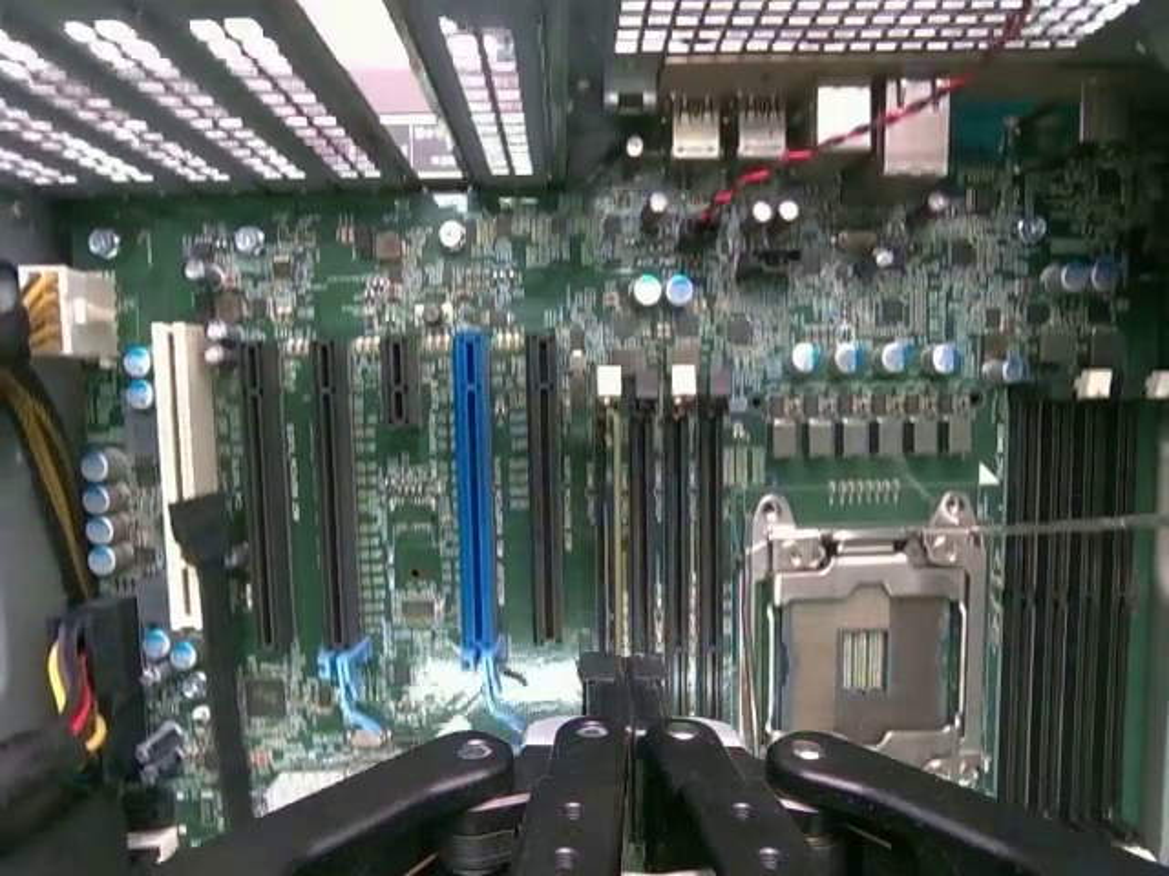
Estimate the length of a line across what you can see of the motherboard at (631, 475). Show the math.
Real span ≈ 27.2 cm
Opposite edges: (90, 510), (1005, 451)
Span in the image = sqrt((1005 - 90)^2 + (510 - 451)^2) = 917 px
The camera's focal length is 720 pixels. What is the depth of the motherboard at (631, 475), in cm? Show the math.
Distance = focal length * real span / span in the image = 720 * 27.2 / 917 = 21.4 cm
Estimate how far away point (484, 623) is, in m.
0.21
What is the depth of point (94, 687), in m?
0.20
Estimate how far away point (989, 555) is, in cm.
21.9
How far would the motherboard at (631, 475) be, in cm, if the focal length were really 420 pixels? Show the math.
Distance = focal length * real span / span in the image = 420 * 27.2 / 917 = 12.5 cm
